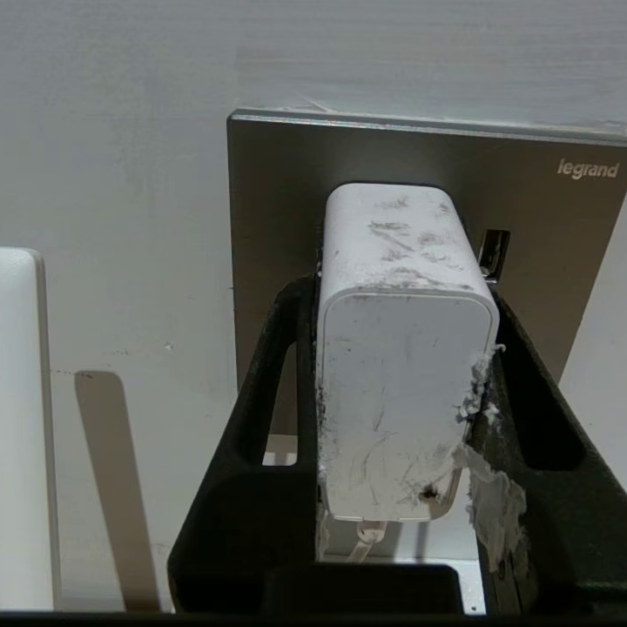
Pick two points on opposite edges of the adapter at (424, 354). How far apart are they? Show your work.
True size ≈ 2.9 cm
Edges: (316, 349), (491, 358)
Size in the image = sqrt((491 - 316)^2 + (358 - 349)^2) = 175 px
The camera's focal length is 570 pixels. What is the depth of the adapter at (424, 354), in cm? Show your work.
Depth = focal length * true size / size in the image = 570 * 2.9 / 175 = 9.4 cm
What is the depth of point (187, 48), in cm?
11.9
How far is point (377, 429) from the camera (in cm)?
10.2
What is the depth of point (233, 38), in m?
0.117
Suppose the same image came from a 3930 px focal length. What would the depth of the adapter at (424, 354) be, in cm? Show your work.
Depth = focal length * true size / size in the image = 3930 * 2.9 / 175 = 65.1 cm
